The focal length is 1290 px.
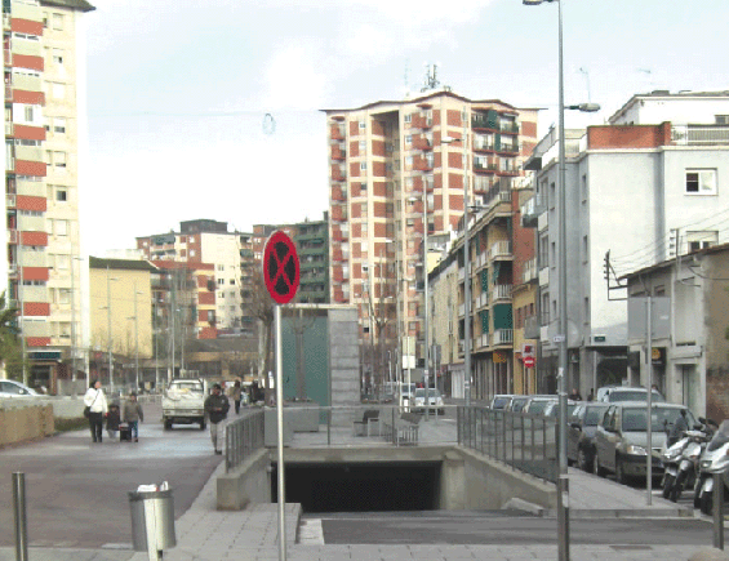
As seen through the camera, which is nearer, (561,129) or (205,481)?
(205,481)

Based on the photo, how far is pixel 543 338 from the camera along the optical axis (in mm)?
72669

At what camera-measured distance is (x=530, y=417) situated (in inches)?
863

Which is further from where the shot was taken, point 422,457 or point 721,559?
point 422,457

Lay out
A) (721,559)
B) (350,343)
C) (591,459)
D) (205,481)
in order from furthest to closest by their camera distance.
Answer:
(350,343)
(591,459)
(205,481)
(721,559)

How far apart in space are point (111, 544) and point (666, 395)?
138ft

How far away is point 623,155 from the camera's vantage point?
6186cm

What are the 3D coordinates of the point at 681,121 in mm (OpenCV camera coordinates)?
(17094, -8550, 69804)

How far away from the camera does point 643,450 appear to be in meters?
24.5

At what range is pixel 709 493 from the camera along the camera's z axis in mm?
18643

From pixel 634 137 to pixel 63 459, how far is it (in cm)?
3910

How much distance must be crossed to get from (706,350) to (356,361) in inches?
547

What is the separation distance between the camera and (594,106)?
127ft

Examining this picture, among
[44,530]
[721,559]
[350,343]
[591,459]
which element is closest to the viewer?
[721,559]

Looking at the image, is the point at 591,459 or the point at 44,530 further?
the point at 591,459

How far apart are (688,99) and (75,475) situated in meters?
53.6

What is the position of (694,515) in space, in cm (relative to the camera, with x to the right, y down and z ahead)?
(474, 337, 1861)

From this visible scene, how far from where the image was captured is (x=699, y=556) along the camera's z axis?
680cm

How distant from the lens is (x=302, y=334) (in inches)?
1716

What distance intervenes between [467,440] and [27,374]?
47.0 m

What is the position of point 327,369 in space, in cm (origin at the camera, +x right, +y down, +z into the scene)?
(-127, 302, 4370)

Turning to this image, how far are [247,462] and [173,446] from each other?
1554cm

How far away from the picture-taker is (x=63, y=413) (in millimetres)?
57765
